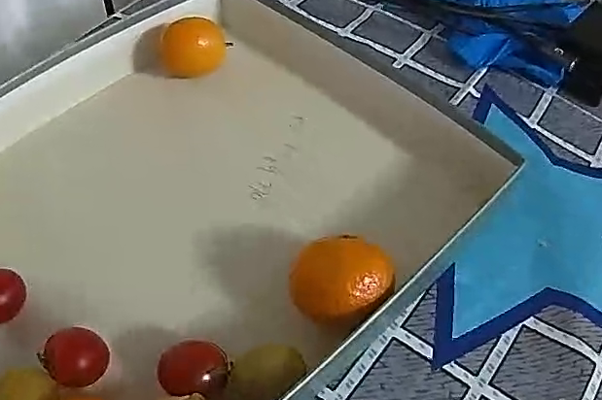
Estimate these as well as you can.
Distance from the red cherry tomato at <74, 358> to the tray at <150, 205>? about 88 mm
the red cherry tomato at <74, 358> how wide about 23 mm
Out of the big blue star at <549, 244> and the red cherry tomato at <74, 358>, which one is the farther away? the big blue star
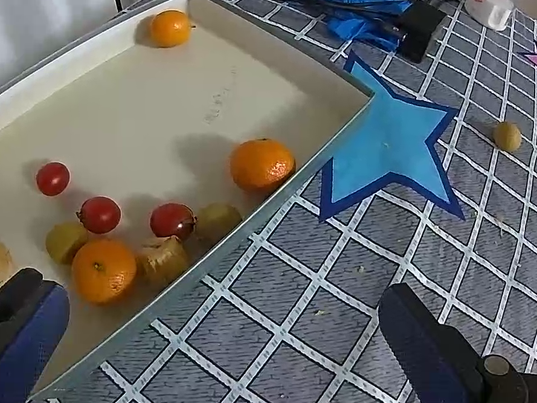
Distance from the tray at <145, 125> to the big blue star at <393, 147>? about 186 mm
Out of the tray and the red cherry tomato at <98, 215>, which one is the farther away? the tray
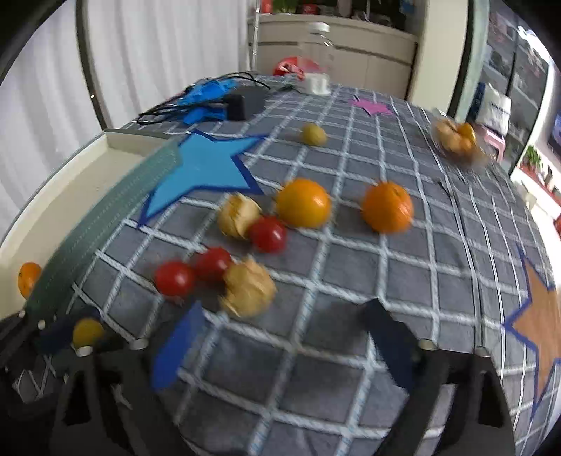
Distance from the orange-yellow fruit at <388, 211> to the yellow fruit at <302, 203>? about 58 mm
